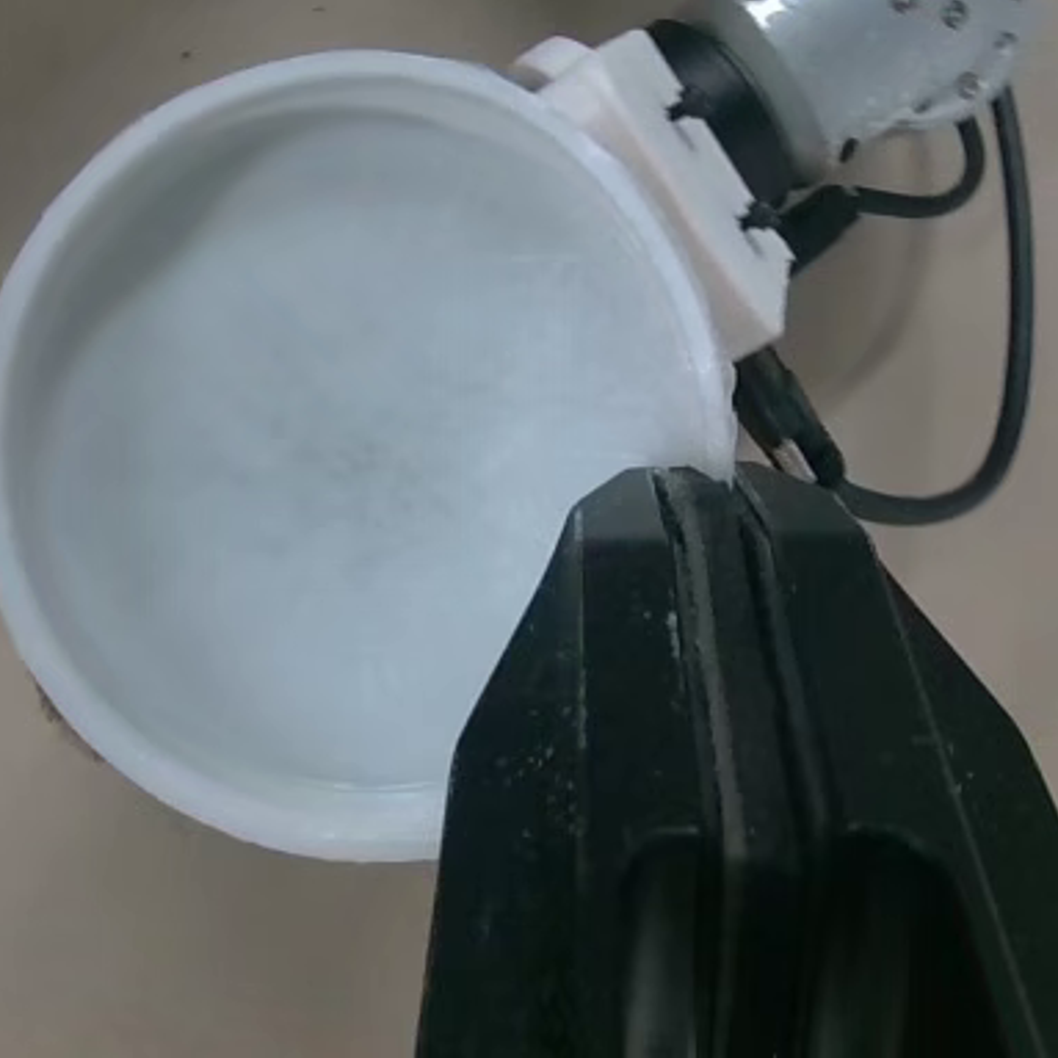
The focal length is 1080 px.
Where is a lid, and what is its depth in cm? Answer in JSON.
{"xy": [327, 451], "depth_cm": 11.0}
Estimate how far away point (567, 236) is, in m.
0.106
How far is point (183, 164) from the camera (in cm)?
9.8
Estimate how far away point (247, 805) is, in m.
0.096
